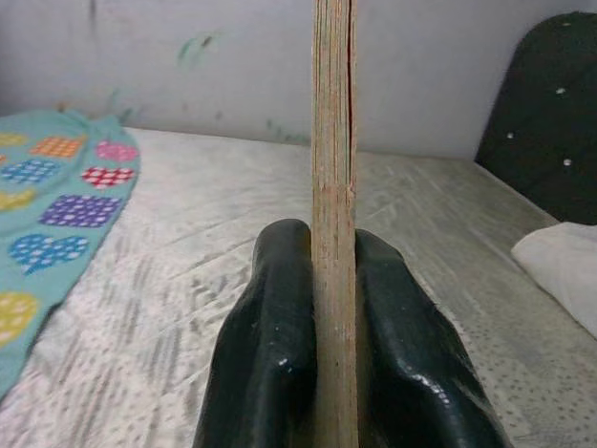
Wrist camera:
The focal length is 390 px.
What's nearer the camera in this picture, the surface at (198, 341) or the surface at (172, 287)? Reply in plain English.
The surface at (198, 341) is nearer.
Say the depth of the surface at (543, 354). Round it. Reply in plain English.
About 66 cm from the camera.
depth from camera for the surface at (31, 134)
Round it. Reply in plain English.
109 cm.
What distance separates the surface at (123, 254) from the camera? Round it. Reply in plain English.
I'd estimate 72 cm.
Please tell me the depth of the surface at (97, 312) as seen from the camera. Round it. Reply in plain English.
Somewhere near 59 cm.
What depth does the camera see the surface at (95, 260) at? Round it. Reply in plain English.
I'd say 70 cm.
